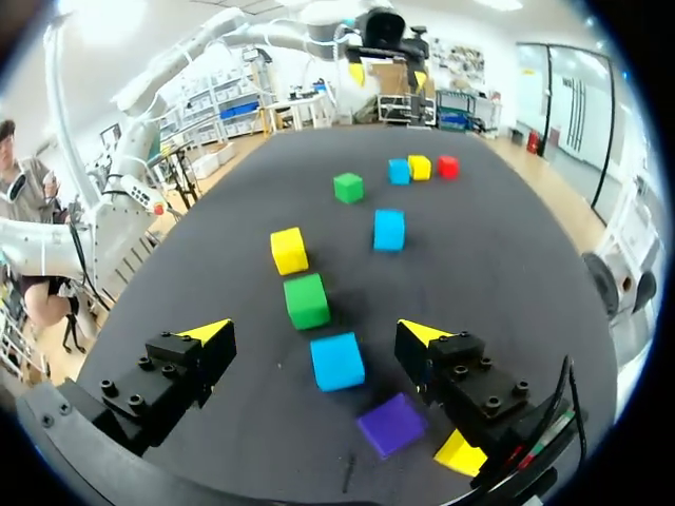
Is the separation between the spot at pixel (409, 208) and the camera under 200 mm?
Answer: No
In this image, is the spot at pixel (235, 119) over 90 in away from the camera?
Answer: Yes
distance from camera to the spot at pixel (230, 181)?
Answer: I'd estimate 42.6 cm.
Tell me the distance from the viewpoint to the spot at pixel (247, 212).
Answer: Close to 32.3 cm.
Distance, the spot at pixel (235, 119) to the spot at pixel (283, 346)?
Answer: Roughly 502.3 cm.
